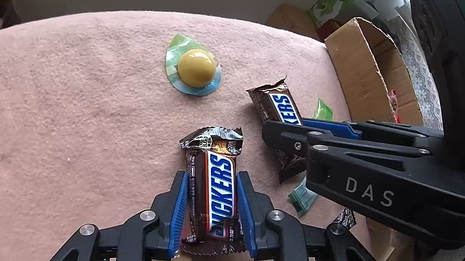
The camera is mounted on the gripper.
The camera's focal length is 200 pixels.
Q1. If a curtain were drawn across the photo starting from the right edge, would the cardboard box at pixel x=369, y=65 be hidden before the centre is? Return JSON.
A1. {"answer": "yes"}

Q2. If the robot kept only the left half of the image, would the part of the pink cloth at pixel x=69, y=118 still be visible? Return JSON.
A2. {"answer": "yes"}

